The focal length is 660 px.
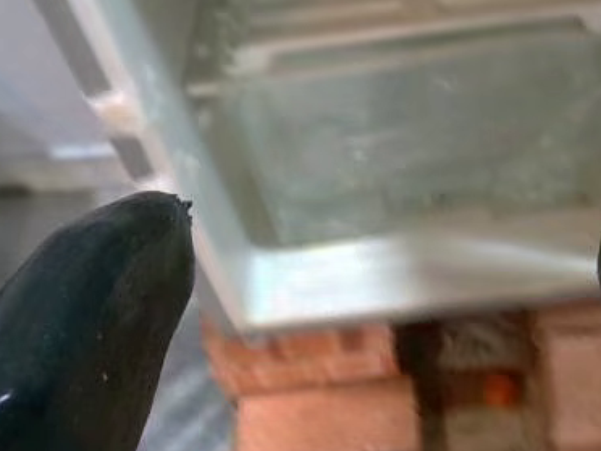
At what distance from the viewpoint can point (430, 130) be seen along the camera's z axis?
570mm

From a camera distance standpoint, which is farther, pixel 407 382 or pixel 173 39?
pixel 407 382

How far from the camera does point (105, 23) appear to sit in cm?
38.5

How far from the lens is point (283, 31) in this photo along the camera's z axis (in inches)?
20.09

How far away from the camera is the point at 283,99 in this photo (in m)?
0.53

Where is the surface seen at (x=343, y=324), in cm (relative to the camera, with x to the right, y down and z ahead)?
(4.2, 9.5, 64.9)

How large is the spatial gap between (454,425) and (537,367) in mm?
148

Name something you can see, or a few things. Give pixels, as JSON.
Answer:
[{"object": "clear drawer", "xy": [437, 136]}]

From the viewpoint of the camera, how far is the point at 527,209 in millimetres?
655

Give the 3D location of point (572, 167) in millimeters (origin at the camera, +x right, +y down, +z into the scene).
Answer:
(260, -56, 611)

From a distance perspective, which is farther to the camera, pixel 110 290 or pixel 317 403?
pixel 317 403

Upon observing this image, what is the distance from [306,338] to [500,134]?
28.9 cm

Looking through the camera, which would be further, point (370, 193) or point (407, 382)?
point (407, 382)

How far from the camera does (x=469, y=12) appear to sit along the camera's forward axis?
19.13 inches

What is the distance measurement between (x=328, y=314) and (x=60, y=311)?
0.58 meters

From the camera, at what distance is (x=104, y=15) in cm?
38.3

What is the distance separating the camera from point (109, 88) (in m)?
0.41

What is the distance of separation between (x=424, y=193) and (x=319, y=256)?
0.408 feet
